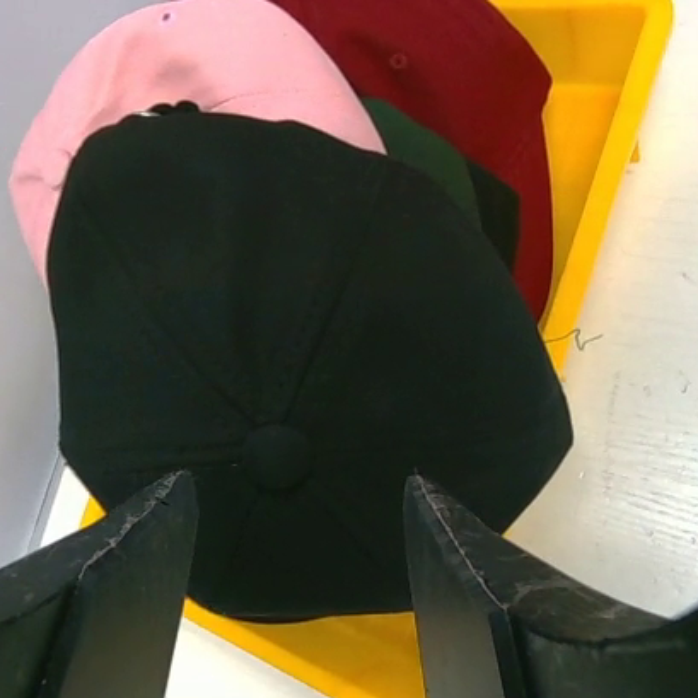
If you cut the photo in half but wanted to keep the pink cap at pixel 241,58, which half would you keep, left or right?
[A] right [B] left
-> [B]
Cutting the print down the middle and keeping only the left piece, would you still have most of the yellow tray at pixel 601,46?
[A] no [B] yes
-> [A]
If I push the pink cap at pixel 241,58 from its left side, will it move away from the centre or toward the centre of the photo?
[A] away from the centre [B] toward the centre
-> [B]
